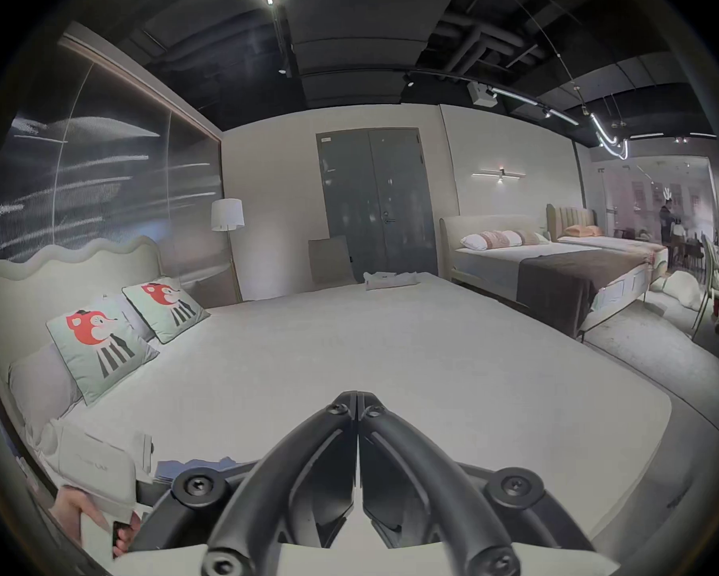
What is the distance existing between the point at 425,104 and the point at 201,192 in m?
3.317

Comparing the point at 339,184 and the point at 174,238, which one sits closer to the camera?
the point at 174,238

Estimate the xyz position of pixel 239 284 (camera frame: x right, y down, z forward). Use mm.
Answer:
(-1676, -62, 2904)

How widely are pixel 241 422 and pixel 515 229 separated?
3.769 metres

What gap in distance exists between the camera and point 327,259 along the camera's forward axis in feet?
6.881

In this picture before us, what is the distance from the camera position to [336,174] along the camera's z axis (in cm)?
277.2

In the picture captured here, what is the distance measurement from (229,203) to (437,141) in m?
2.890

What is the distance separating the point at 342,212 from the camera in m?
2.886

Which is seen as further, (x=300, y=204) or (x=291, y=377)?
(x=300, y=204)

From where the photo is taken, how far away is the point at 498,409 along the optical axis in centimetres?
30.1

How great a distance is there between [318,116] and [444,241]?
251.7cm

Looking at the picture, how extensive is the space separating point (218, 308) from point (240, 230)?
1.833 metres

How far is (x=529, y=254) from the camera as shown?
1.727 m

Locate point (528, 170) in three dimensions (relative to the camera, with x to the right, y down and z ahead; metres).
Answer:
(2.940, -2.083, 2.903)

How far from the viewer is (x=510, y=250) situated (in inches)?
84.95

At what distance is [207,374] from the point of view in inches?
21.15

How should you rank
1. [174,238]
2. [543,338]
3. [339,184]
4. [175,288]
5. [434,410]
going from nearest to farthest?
[434,410] < [543,338] < [175,288] < [174,238] < [339,184]

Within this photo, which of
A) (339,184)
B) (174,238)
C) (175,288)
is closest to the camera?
(175,288)

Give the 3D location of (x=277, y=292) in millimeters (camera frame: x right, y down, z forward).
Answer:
(-1126, 58, 2983)

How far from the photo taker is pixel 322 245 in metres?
2.107

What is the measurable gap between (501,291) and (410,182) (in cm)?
189.4

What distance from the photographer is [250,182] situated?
8.746 ft
